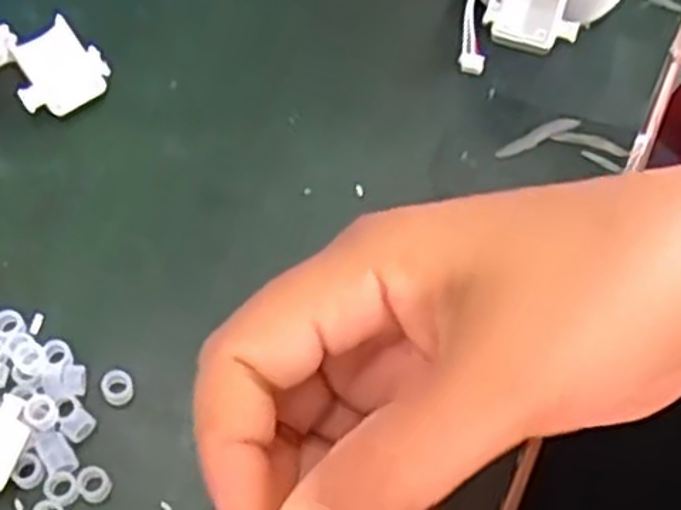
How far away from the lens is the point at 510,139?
314 millimetres

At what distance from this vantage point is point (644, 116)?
32.1 centimetres

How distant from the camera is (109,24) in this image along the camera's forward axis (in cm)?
32.0

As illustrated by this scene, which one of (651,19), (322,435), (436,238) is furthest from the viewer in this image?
(651,19)

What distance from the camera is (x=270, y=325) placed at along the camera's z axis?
20.4cm

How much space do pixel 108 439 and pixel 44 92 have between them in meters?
0.121

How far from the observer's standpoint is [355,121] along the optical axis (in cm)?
31.2

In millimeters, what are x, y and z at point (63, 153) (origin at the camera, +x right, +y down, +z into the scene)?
(-91, -33, 301)

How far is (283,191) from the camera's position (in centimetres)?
30.1

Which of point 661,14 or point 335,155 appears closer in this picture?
point 335,155

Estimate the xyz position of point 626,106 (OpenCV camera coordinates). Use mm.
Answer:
(96, -50, 321)

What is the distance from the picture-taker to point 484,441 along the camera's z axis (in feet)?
0.610

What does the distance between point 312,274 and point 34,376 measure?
0.102 m

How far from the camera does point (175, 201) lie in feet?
0.983

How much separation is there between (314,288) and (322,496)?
0.150 ft

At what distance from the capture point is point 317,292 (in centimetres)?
20.4

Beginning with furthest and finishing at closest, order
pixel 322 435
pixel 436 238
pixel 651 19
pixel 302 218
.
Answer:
1. pixel 651 19
2. pixel 302 218
3. pixel 322 435
4. pixel 436 238

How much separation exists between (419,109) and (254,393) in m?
0.146

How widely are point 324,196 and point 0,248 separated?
103mm

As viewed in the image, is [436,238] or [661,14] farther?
[661,14]

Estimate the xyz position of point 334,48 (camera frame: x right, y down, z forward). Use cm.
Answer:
(-0.2, -7.1, 32.7)

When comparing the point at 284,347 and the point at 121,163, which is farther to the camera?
the point at 121,163
